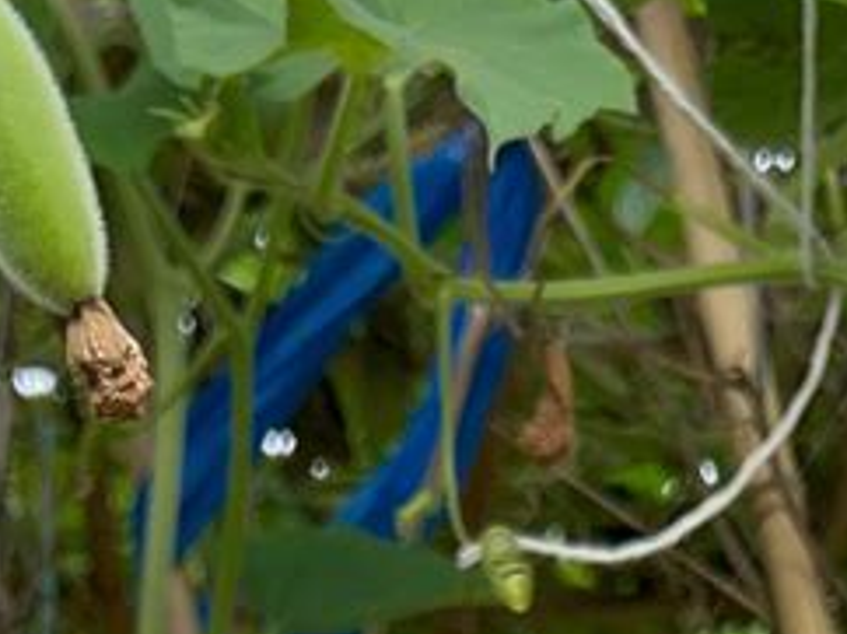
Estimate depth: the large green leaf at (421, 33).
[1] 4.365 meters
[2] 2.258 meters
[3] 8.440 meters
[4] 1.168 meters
[4] 1.168 meters
